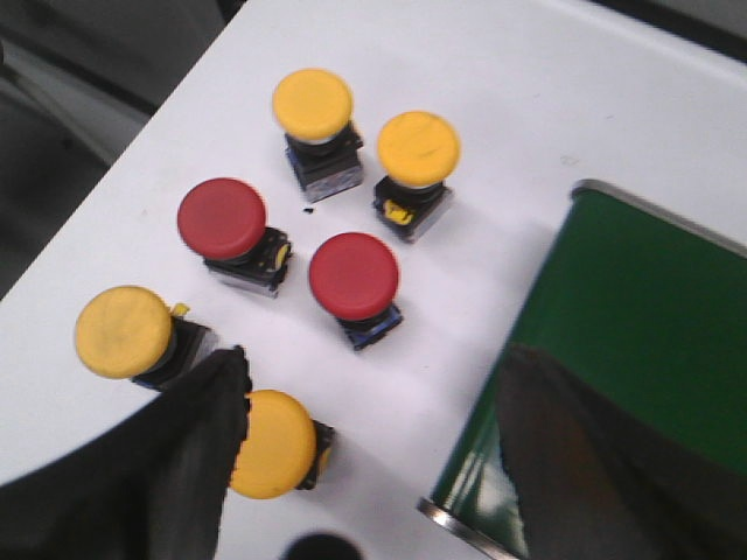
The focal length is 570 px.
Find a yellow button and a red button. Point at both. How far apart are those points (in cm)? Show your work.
Yellow button: pixel (123, 329), depth ≈ 22.9 cm
Red button: pixel (354, 271), depth ≈ 23.6 cm
Difference across the image ≈ 9.5 cm
Depth difference = 23.6 - 22.9 = 0.7 cm
Straight-line distance = √(difference across the image² + depth difference²) = √(9.5² + 0.7²) = 9.5 cm
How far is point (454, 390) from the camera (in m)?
0.292
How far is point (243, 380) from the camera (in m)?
0.116
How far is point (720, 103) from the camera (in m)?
0.348
